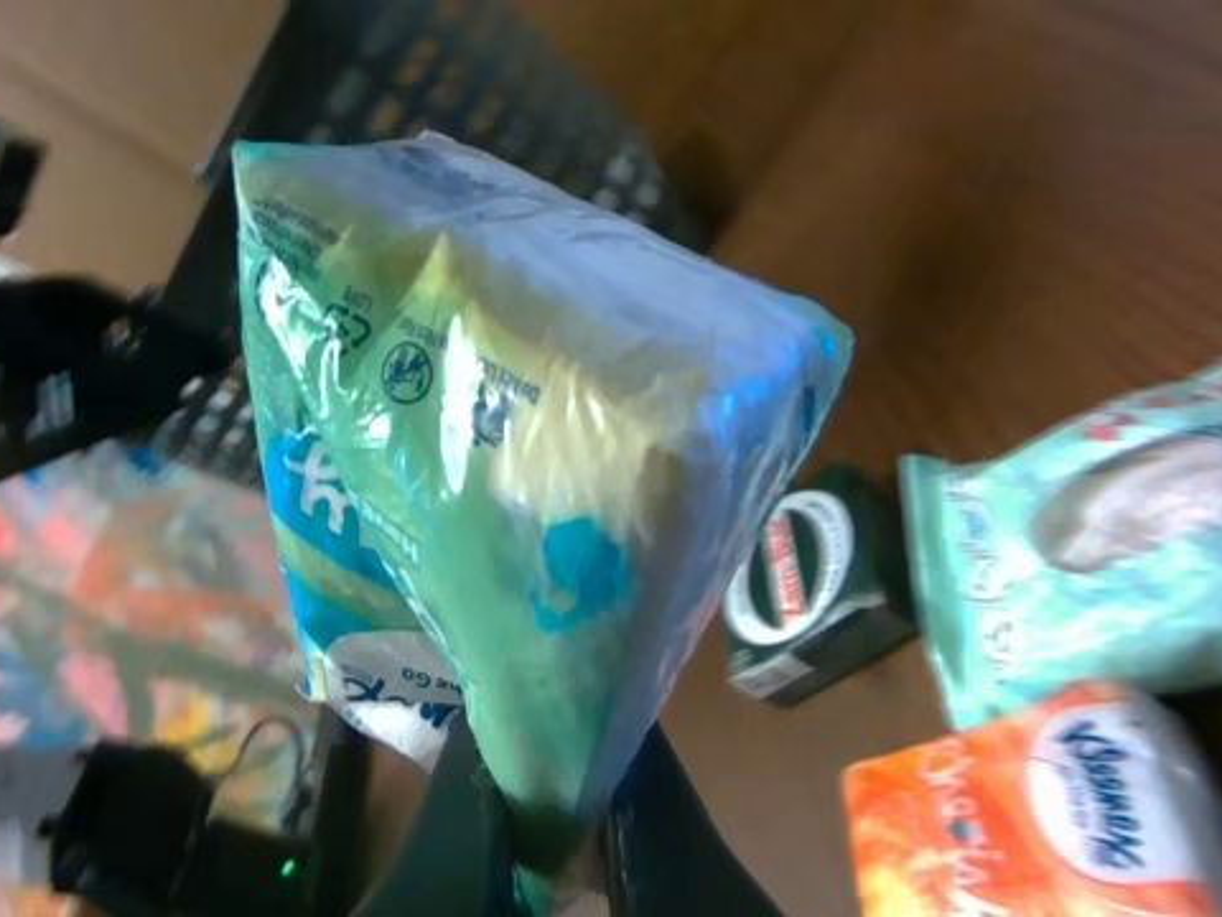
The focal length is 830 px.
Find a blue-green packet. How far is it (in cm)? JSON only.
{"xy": [1131, 551], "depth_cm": 17.6}
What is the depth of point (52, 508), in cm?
107.6
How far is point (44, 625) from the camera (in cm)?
117.4
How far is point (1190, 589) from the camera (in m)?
0.164
